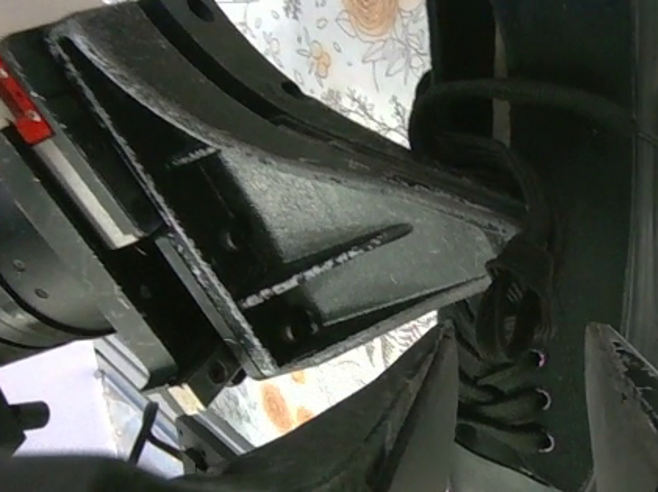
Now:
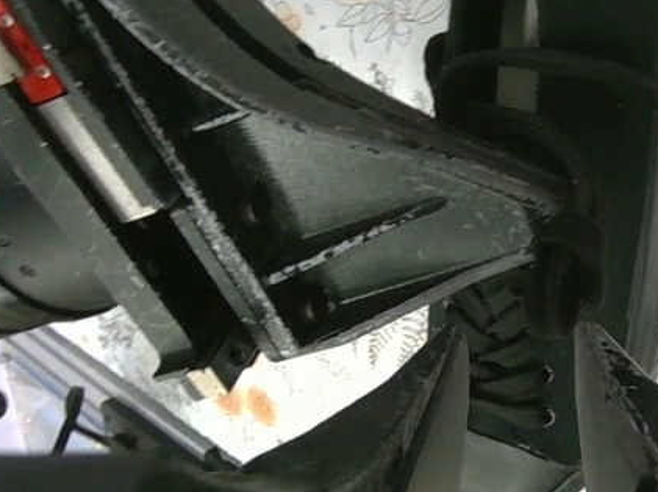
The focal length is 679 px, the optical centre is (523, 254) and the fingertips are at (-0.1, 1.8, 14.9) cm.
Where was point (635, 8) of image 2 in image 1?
[605, 35]
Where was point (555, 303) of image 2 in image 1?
[508, 331]
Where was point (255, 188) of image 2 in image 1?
[237, 217]
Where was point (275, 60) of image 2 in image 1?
[254, 98]
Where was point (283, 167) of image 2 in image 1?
[260, 197]
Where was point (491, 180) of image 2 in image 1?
[453, 206]
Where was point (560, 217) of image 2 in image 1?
[512, 243]
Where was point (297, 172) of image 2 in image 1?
[273, 202]
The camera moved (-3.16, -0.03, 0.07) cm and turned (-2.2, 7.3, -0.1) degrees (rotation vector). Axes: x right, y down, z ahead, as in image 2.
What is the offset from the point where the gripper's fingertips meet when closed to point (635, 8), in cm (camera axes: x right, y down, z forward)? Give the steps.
Match in image 1: (605, 35)
Lens distortion: small
With the camera's turn undone = (605, 35) rotated by (2.2, -7.3, 0.1) degrees = (519, 8)
Shift in x = 519 − 635 = -116 px
Pixels from centre = 519 − 523 = -4 px
Depth = (focal length × move right − pixels from centre × move ahead) / shift = (679 × (-3.16) − (-4) × 0.07) / (-116) = (-2145.64 − (-0.28)) / (-116) = -2145.36 / (-116) = 18.5 cm
Right of the camera = (x − centre x) × depth / focal length = (635 − 523) × 18.5 / 679 = 3.1 cm
Down from the camera = (y − centre y) × depth / focal length = (8 − 254) × 18.5 / 679 = -6.7 cm
From the fingertips = (right, down, depth) − fingertips = (3.1, -6.7, 18.5) − (-0.1, 1.8, 14.9) = (3.2, -8.5, 3.6) cm
Between the fingers? no
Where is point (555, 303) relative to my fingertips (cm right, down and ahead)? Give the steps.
Match in image 1: (508, 331)
Lens distortion: small
With the camera's turn undone = (508, 331) rotated by (2.2, -7.3, 0.1) degrees = (421, 305)
Shift in x = 421 − 555 = -134 px
Pixels from centre = 421 − 523 = -102 px
Depth = (focal length × move right − pixels from centre × move ahead) / shift = (679 × (-3.16) − (-102) × 0.07) / (-134) = (-2145.64 − (-7.14)) / (-134) = -2138.5 / (-134) = 16.0 cm
Right of the camera = (x − centre x) × depth / focal length = (555 − 523) × 16.0 / 679 = 0.8 cm
Down from the camera = (y − centre y) × depth / focal length = (303 − 254) × 16.0 / 679 = 1.2 cm
From the fingertips = (right, down, depth) − fingertips = (0.8, 1.2, 16.0) − (-0.1, 1.8, 14.9) = (0.9, -0.6, 1.1) cm
Between the fingers? maybe
